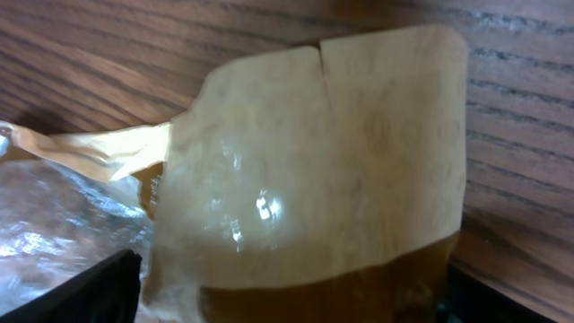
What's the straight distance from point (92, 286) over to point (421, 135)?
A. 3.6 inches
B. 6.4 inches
A
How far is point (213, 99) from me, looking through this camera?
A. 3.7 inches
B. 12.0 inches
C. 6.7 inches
A
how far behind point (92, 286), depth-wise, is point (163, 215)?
1.2 inches.
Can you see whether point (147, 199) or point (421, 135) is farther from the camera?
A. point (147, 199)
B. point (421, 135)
A
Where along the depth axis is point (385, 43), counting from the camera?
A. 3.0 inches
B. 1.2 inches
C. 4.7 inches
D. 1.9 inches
A
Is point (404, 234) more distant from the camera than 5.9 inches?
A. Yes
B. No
B
